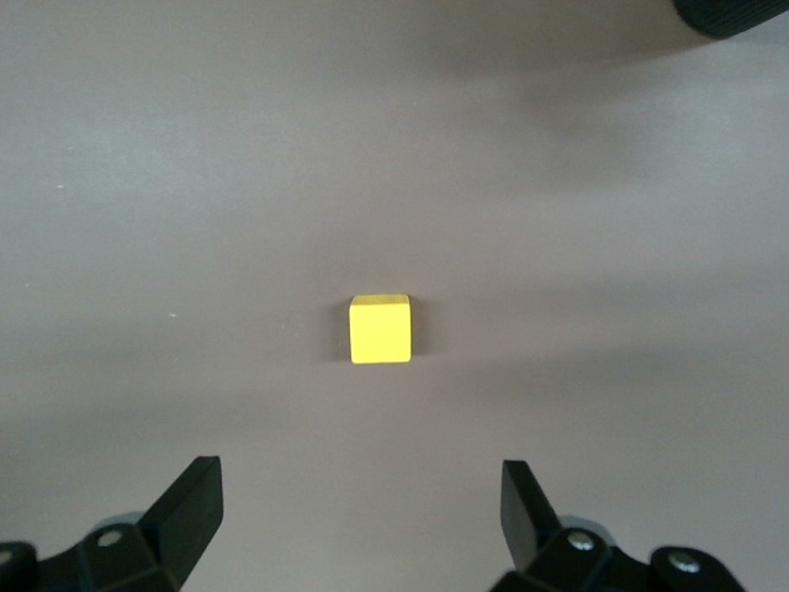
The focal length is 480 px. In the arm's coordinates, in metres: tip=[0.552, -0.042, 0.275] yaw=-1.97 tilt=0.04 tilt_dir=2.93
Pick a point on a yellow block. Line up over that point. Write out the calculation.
Yellow block: at (379, 317)
Spot straight below the gripper: (379, 327)
Error right in the image ≈ 0.000 m
Error up in the image ≈ 0.009 m
Image right, in the arm's axes = (cos(yaw), sin(yaw)) = (cos(-1.97), sin(-1.97)) = (-0.389, -0.921)
Image up, in the arm's axes = (-sin(yaw), cos(yaw)) = (0.921, -0.389)
Move = error right × image right + error up × image up = 0.000 × (-0.389, -0.921) + 0.009 × (0.921, -0.389) = (0.008, -0.004) m
Goal = tip + move = (0.552, -0.042) + (0.008, -0.004) = (0.560, -0.046) m
Length of the move = √(0.008² + (-0.004)²) = 0.009 m
Lined up before the move (within 0.02 m)? 0.009 < 0.02, so yes
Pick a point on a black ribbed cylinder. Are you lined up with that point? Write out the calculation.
Black ribbed cylinder: at (719, 19)
Spot straight below the gripper: (379, 327)
Error right in the image ≈ 0.266 m
Error up in the image ≈ 0.236 m
Image right, in the arm's axes = (cos(yaw), sin(yaw)) = (cos(-1.97), sin(-1.97)) = (-0.389, -0.921)
Image up, in the arm's axes = (-sin(yaw), cos(yaw)) = (0.921, -0.389)
Move = error right × image right + error up × image up = 0.266 × (-0.389, -0.921) + 0.236 × (0.921, -0.389) = (0.114, -0.337) m
Goal = tip + move = (0.552, -0.042) + (0.114, -0.337) = (0.666, -0.379) m
Length of the move = √(0.114² + (-0.337)²) = 0.356 m
Lined up (within 0.02 m)? 0.356 ≥ 0.02, so no
